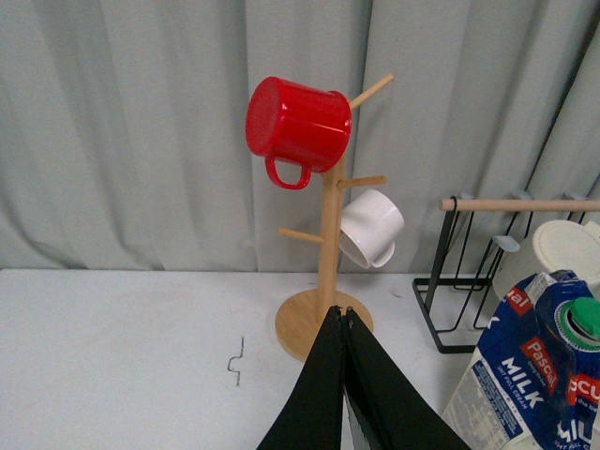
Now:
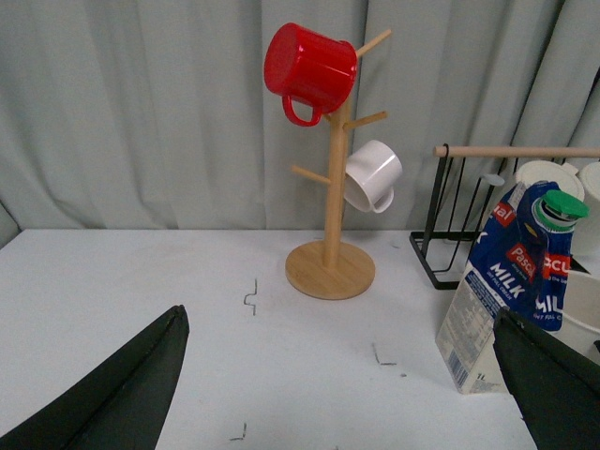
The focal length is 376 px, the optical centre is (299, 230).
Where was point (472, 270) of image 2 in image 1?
[480, 360]
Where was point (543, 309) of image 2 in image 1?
[567, 439]
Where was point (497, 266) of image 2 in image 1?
[510, 362]
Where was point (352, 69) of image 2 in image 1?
[347, 124]
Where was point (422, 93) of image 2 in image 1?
[427, 137]
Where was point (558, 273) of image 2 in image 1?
[586, 396]
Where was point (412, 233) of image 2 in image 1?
[416, 280]
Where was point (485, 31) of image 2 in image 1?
[499, 71]
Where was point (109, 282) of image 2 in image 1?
[83, 338]
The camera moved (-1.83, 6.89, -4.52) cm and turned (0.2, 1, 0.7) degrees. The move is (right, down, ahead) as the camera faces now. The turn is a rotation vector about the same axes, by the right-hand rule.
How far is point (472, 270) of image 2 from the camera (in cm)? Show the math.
In image 1: (480, 360)
Lens distortion: small
With the camera's turn undone = (480, 360) rotated by (-0.2, -1, -0.7) degrees = (474, 358)
Parallax in y = 358 − 270 = 88 px
Pixels from centre = 358 − 230 = 128 px
Depth = (focal length × move down − pixels from centre × move ahead) ÷ parallax = (376 × 6.89 − 128 × (-4.52)) ÷ 88 = (2590.64 − (-578.56)) ÷ 88 = 3169.2 ÷ 88 = 36.0 cm
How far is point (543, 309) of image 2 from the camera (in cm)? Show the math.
In image 1: (567, 439)
Lens distortion: small
With the camera's turn undone = (567, 439) rotated by (-0.2, -1, -0.7) degrees = (560, 435)
Parallax in y = 435 − 309 = 126 px
Pixels from centre = 435 − 230 = 205 px
Depth = (focal length × move down − pixels from centre × move ahead) ÷ parallax = (376 × 6.89 − 205 × (-4.52)) ÷ 126 = (2590.64 − (-926.6)) ÷ 126 = 3517.24 ÷ 126 = 27.9 cm
